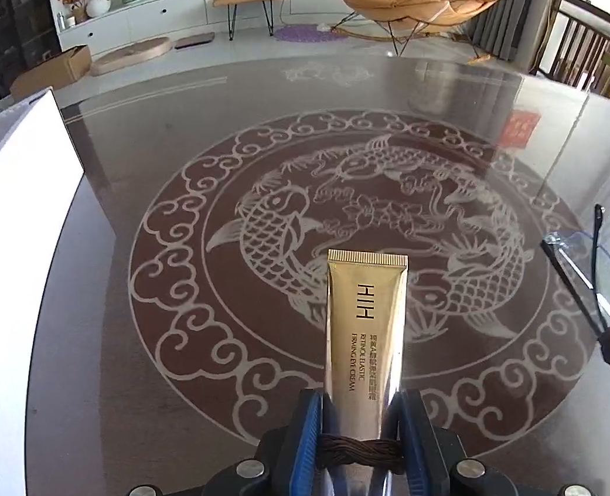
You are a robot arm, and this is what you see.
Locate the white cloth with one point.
not in frame

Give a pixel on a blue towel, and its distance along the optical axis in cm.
blue towel not visible

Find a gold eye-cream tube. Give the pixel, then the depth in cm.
column 365, row 325, 11.7 centimeters

